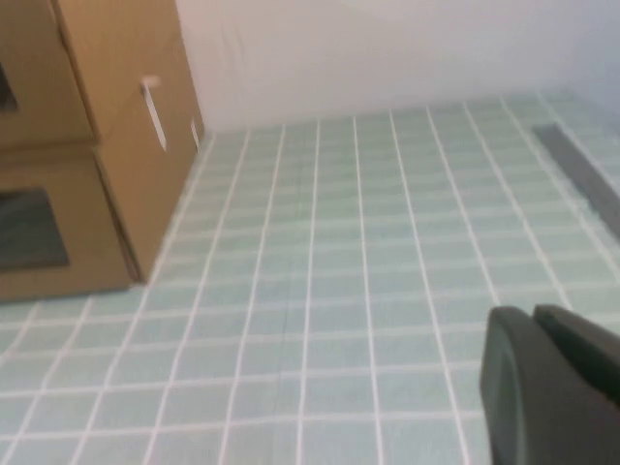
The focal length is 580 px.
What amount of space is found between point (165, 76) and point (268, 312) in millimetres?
318

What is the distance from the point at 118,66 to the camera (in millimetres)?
502

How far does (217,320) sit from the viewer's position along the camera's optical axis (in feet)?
1.56

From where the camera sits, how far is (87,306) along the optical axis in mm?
516

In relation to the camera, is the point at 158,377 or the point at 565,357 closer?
the point at 565,357

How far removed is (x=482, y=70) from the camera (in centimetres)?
77.1

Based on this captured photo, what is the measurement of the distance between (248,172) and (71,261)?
25.6 centimetres

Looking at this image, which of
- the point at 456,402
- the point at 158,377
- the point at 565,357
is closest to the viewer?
the point at 565,357

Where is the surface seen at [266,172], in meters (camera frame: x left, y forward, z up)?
(0.042, 0.696, 0.079)

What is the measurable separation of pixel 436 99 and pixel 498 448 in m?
0.74

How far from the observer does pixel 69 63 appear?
1.363ft

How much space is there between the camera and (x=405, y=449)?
0.35 metres

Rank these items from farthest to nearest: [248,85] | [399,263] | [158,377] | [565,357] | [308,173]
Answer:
[248,85] > [308,173] > [399,263] > [158,377] > [565,357]

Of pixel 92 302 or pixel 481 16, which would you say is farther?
pixel 481 16

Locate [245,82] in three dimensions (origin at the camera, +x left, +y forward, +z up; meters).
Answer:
(0.076, 0.784, 0.209)

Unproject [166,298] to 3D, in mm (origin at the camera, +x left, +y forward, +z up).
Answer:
(118, 509, -52)

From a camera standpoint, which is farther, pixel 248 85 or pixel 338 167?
pixel 248 85

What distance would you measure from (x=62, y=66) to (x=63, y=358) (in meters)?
0.22

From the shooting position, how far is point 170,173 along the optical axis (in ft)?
2.09

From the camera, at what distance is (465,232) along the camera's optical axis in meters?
0.54

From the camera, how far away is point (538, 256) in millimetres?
491

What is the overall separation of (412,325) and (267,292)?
0.419 feet

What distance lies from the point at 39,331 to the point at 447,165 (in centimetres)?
44.2
